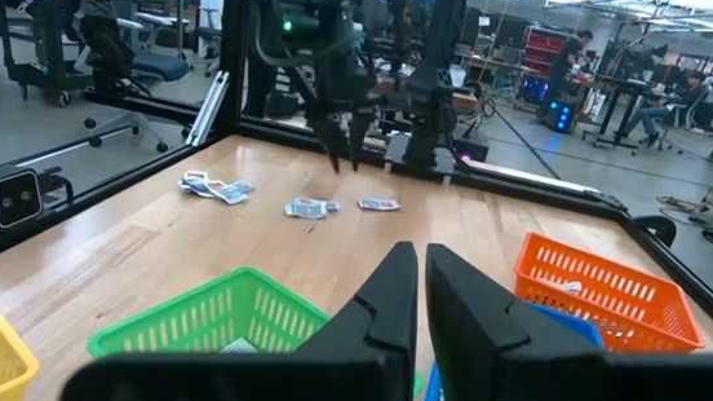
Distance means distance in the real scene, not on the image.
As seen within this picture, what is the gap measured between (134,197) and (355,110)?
29.7 cm

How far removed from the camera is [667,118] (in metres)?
3.892

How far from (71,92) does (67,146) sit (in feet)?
3.807

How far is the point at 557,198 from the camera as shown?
2.537 ft

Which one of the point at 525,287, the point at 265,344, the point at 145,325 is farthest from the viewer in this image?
the point at 525,287

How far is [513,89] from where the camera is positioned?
4.027 meters

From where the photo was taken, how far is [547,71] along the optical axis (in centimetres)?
393.1

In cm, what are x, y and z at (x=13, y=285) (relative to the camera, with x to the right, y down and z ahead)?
(-28.2, 7.0, 35.6)

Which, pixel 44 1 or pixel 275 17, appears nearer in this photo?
pixel 275 17

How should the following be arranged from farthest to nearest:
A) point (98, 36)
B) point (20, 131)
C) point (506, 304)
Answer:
1. point (20, 131)
2. point (98, 36)
3. point (506, 304)

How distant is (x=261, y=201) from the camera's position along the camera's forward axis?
23.31 inches

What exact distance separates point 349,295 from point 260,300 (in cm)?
12.2

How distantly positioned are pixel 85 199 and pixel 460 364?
1.761ft

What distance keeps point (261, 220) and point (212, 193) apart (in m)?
0.095

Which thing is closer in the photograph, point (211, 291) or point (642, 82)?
point (211, 291)

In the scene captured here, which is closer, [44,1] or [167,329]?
[167,329]

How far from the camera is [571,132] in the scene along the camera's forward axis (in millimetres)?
4165

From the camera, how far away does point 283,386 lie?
36 millimetres

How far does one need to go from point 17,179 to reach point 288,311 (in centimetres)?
30.8

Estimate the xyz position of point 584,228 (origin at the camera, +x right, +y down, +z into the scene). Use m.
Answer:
(0.387, 0.047, 0.703)

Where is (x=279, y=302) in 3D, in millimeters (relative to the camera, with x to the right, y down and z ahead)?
(-55, 73, 308)

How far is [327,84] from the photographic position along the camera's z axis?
50.2 centimetres

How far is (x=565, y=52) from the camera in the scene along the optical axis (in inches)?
151.92
